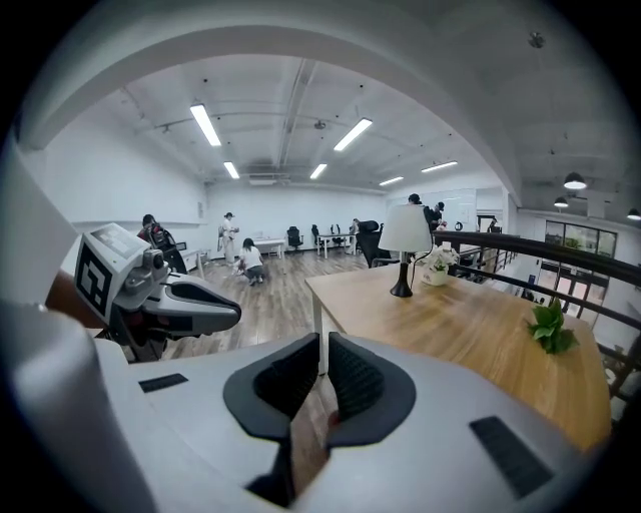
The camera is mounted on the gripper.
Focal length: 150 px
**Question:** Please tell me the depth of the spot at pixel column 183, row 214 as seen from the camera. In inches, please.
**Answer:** approx. 141.9in

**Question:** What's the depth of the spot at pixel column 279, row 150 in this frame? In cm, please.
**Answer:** approx. 398.7cm

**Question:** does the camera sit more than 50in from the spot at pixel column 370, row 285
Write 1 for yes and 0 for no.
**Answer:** 0

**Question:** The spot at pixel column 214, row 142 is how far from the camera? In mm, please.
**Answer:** approx. 2208mm

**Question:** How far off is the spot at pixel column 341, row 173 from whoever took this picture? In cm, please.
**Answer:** approx. 589.3cm

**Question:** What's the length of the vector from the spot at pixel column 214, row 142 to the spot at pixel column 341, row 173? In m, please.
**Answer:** approx. 4.858m

